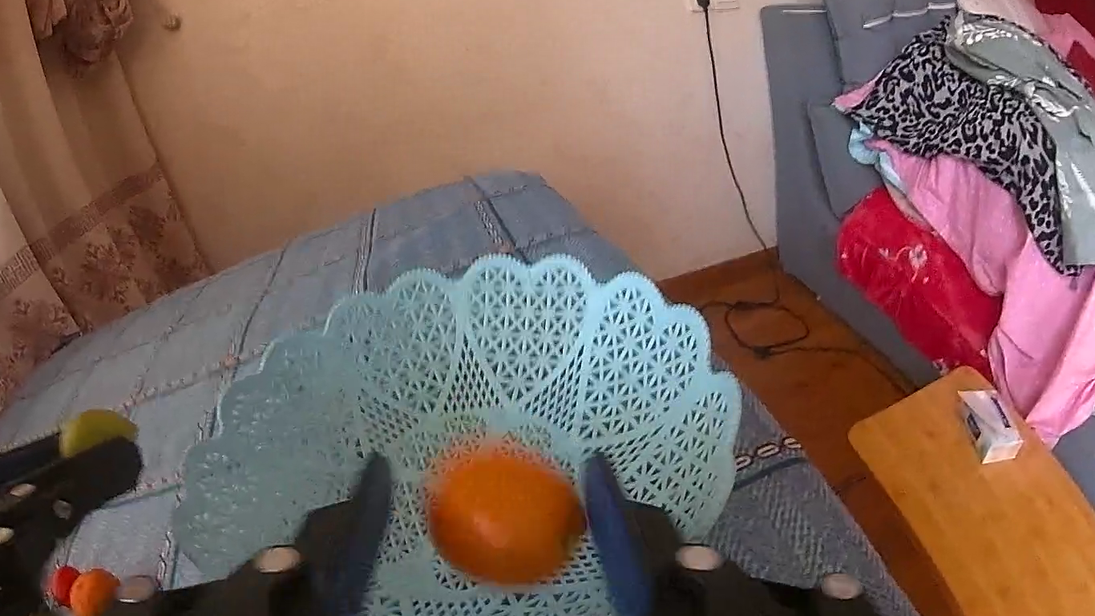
In this photo, the way the green fruit seen at <96, 431> must go, left or right, to reach the orange seen at <505, 518> is right.
Vertical direction of the basket seen at <489, 337> from the orange seen at <505, 518> in the frame: up
For the green fruit seen at <96, 431> to get to the basket seen at <489, 337>, it must be dragged across the image to the right.
Considering only the image's vertical axis, the way the green fruit seen at <96, 431> lies from the basket seen at <489, 337> is down.
